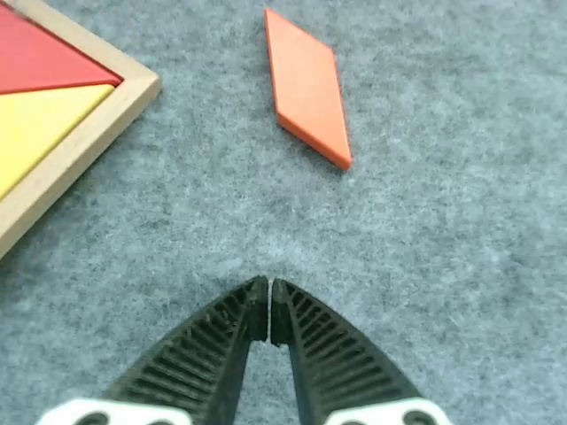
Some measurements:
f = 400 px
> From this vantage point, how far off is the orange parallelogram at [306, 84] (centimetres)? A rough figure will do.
16 centimeters
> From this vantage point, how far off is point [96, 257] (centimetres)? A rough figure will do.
15 centimeters
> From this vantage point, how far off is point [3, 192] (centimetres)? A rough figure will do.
14 centimeters
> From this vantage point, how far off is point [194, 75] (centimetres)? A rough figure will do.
17 centimeters
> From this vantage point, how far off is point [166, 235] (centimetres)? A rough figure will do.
15 centimeters
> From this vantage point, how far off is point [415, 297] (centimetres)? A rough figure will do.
14 centimeters
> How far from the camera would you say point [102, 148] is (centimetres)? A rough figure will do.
16 centimeters
